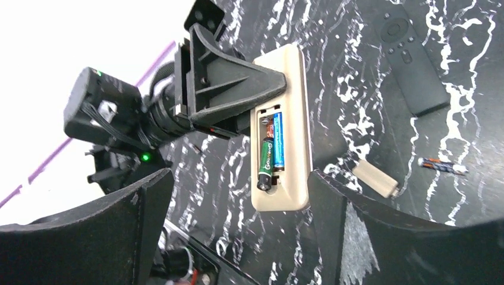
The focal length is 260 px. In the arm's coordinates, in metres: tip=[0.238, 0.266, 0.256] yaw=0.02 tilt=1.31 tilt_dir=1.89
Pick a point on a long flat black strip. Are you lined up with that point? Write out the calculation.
Long flat black strip: at (413, 65)
Going straight down, the gripper lands at: (286, 183)
Offset right in the image ≈ 0.056 m
Offset up in the image ≈ 0.152 m
Image right, in the arm's axes = (cos(yaw), sin(yaw)) = (cos(0.02), sin(0.02)) = (1.000, 0.020)
Image up, in the arm's axes = (-sin(yaw), cos(yaw)) = (-0.020, 1.000)
Move = offset right × image right + offset up × image up = 0.056 × (1.000, 0.020) + 0.152 × (-0.020, 1.000) = (0.053, 0.153) m
Target = tip + move = (0.238, 0.266) + (0.053, 0.153) = (0.291, 0.419) m
Length of the move = √(0.053² + 0.153²) = 0.162 m
Lined up (within 0.02 m)? 0.162 ≥ 0.02, so no
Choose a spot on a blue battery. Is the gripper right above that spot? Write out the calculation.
Blue battery: at (277, 142)
Going straight down, the gripper lands at: (286, 183)
Offset right in the image ≈ -0.004 m
Offset up in the image ≈ 0.030 m
Image right, in the arm's axes = (cos(yaw), sin(yaw)) = (cos(0.02), sin(0.02)) = (1.000, 0.020)
Image up, in the arm's axes = (-sin(yaw), cos(yaw)) = (-0.020, 1.000)
Move = offset right × image right + offset up × image up = -0.004 × (1.000, 0.020) + 0.030 × (-0.020, 1.000) = (-0.005, 0.030) m
Target = tip + move = (0.238, 0.266) + (-0.005, 0.030) = (0.233, 0.296) m
Length of the move = √((-0.005)² + 0.030²) = 0.030 m
Lined up (within 0.02 m)? 0.030 ≥ 0.02, so no
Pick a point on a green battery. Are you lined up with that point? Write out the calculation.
Green battery: at (266, 163)
Going straight down, the gripper lands at: (286, 183)
Offset right in the image ≈ -0.011 m
Offset up in the image ≈ 0.014 m
Image right, in the arm's axes = (cos(yaw), sin(yaw)) = (cos(0.02), sin(0.02)) = (1.000, 0.020)
Image up, in the arm's axes = (-sin(yaw), cos(yaw)) = (-0.020, 1.000)
Move = offset right × image right + offset up × image up = -0.011 × (1.000, 0.020) + 0.014 × (-0.020, 1.000) = (-0.011, 0.014) m
Target = tip + move = (0.238, 0.266) + (-0.011, 0.014) = (0.227, 0.280) m
Length of the move = √((-0.011)² + 0.014²) = 0.018 m
Lined up (within 0.02 m)? 0.018 < 0.02, so yes
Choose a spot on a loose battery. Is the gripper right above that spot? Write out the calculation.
Loose battery: at (443, 165)
Going straight down, the gripper lands at: (286, 183)
Offset right in the image ≈ 0.061 m
Offset up in the image ≈ 0.031 m
Image right, in the arm's axes = (cos(yaw), sin(yaw)) = (cos(0.02), sin(0.02)) = (1.000, 0.020)
Image up, in the arm's axes = (-sin(yaw), cos(yaw)) = (-0.020, 1.000)
Move = offset right × image right + offset up × image up = 0.061 × (1.000, 0.020) + 0.031 × (-0.020, 1.000) = (0.060, 0.032) m
Target = tip + move = (0.238, 0.266) + (0.060, 0.032) = (0.298, 0.298) m
Length of the move = √(0.060² + 0.032²) = 0.068 m
Lined up (within 0.02 m)? 0.068 ≥ 0.02, so no
